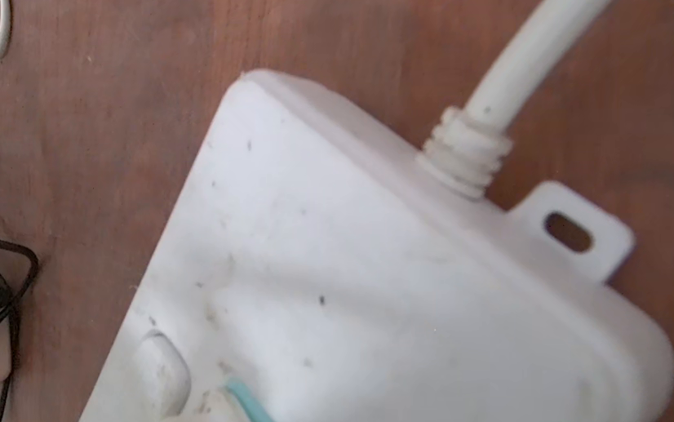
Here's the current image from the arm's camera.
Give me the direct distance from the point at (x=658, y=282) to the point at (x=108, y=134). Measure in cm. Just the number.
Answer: 15.2
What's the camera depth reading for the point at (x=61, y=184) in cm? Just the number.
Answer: 19.2
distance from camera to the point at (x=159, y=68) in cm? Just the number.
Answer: 16.0
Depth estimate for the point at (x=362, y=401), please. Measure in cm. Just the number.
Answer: 8.1
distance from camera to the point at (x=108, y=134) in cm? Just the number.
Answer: 17.4
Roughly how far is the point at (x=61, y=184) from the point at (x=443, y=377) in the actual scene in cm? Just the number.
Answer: 16.8
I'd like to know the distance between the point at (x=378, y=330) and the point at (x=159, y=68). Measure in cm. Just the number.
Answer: 11.4
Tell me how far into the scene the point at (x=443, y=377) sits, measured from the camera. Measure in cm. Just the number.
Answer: 7.5
